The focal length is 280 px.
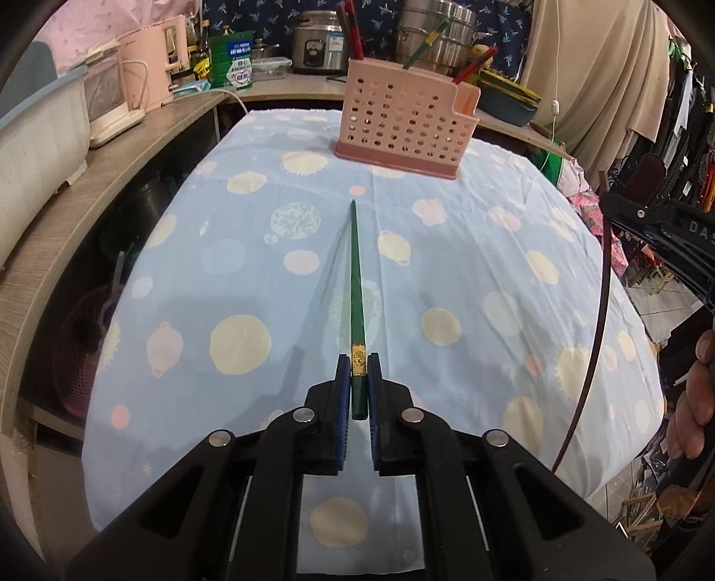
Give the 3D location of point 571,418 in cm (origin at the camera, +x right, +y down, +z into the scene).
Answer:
(19.2, 11.5, 17.1)

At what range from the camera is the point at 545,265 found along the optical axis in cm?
28.3

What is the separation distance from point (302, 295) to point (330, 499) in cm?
15.0

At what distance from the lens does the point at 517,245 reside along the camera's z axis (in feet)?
0.963

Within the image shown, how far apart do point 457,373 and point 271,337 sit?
0.457 ft

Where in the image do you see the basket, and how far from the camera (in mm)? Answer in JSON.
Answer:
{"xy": [405, 123], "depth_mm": 308}

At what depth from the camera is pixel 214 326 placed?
18.5 centimetres

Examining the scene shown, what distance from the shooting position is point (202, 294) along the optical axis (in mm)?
199

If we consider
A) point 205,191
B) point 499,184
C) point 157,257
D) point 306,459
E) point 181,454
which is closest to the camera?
point 306,459

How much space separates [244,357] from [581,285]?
1.285 ft

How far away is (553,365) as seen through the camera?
202mm

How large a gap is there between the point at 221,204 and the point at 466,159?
41.1cm

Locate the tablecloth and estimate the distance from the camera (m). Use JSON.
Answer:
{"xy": [250, 250], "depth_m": 0.233}

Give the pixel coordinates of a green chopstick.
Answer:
(355, 286)

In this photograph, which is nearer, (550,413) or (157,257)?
(550,413)

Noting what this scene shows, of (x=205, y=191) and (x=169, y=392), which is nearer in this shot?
(x=169, y=392)

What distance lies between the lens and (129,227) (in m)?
0.432

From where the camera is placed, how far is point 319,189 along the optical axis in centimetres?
29.8

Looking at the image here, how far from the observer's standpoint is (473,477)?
2.32 inches

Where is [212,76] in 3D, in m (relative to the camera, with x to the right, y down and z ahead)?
(-0.399, -0.586, 0.501)
